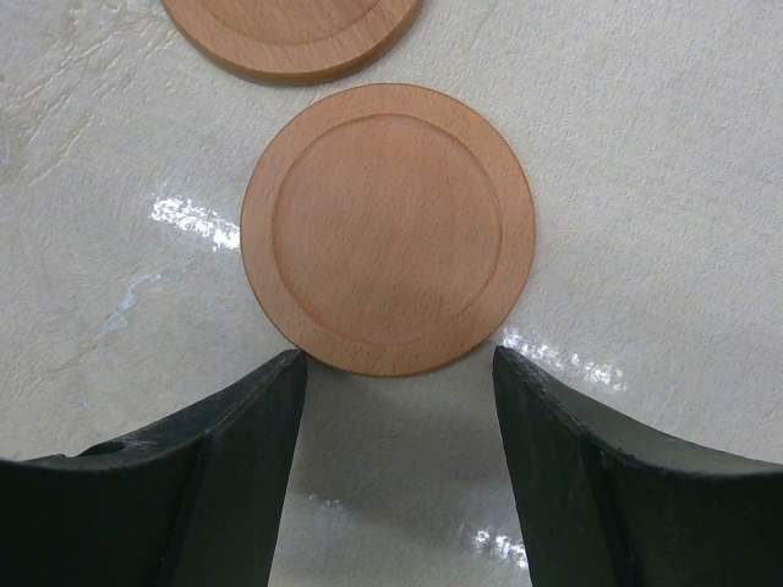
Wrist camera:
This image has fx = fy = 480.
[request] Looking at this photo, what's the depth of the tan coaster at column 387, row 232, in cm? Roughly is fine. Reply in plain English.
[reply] The depth of the tan coaster at column 387, row 232 is 15 centimetres.
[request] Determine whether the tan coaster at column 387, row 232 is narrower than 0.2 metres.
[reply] yes
